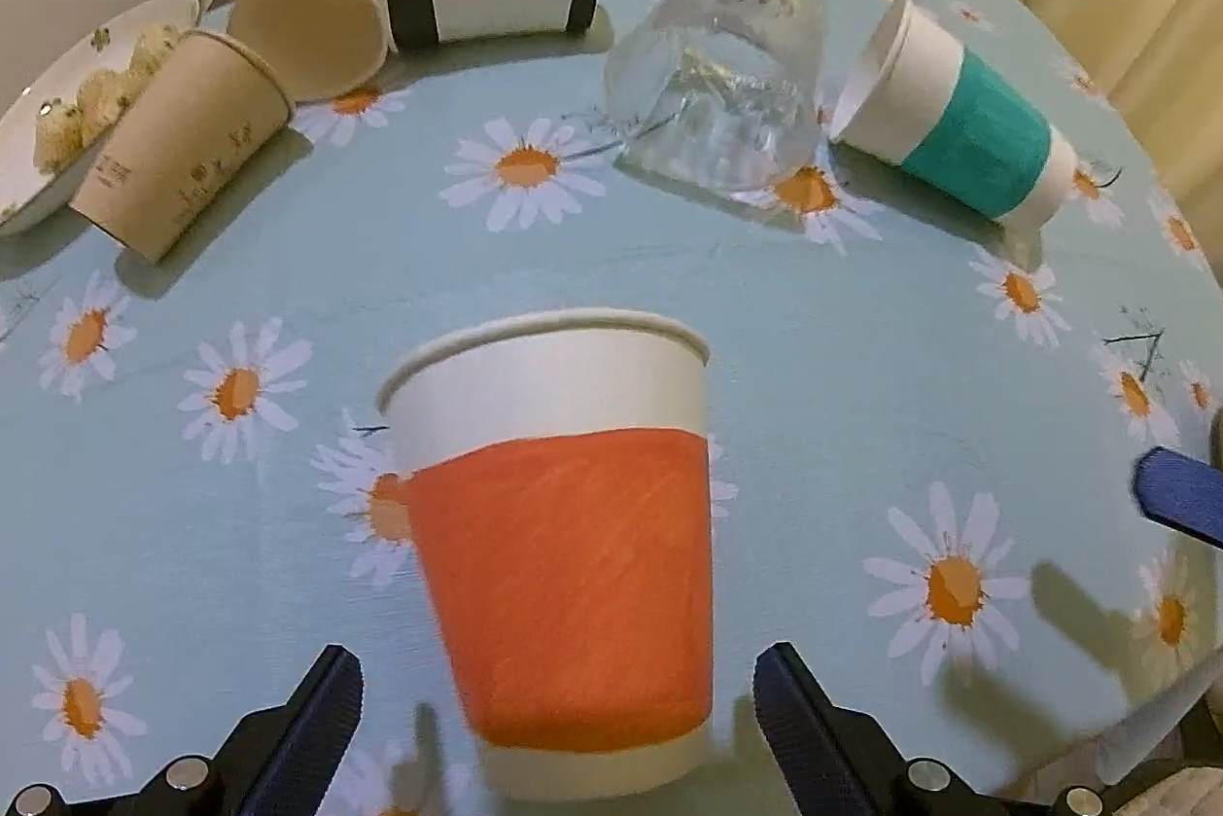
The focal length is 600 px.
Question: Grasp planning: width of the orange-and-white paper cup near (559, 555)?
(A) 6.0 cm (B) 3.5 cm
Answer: A

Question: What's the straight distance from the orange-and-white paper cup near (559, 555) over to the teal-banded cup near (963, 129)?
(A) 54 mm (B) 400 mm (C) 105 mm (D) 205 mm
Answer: D

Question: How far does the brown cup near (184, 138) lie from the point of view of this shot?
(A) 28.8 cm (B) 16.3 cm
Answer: B

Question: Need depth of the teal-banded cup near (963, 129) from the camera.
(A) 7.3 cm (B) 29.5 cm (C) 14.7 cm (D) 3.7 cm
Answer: C

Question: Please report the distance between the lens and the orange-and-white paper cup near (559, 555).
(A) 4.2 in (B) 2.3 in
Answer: A

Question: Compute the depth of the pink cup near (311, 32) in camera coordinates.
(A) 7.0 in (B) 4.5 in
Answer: A

